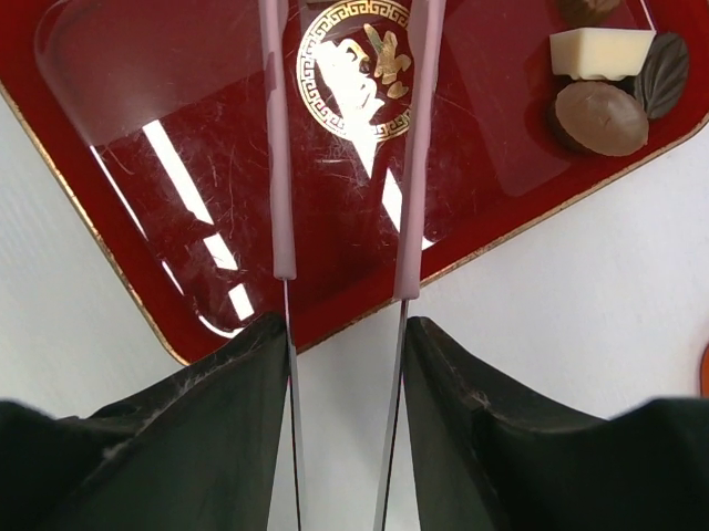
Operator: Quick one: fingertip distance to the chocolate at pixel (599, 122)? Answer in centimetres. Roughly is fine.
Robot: About 12 cm
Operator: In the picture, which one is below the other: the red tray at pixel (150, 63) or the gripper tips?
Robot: The gripper tips
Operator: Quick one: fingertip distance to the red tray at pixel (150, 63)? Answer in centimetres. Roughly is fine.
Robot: About 13 cm
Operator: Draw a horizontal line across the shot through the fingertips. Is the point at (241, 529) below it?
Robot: Yes
